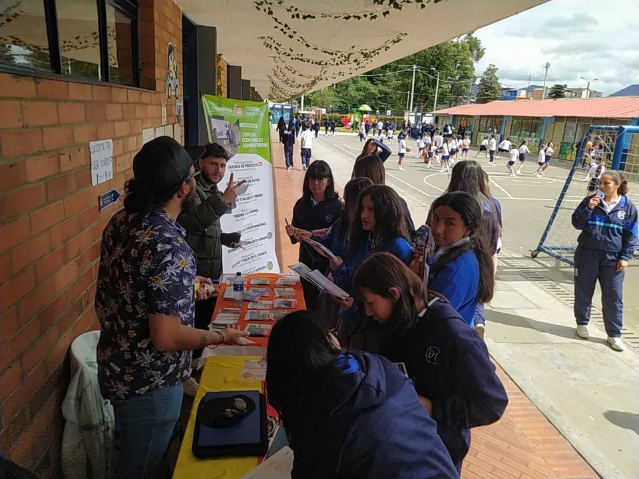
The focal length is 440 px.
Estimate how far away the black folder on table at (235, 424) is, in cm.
173.5
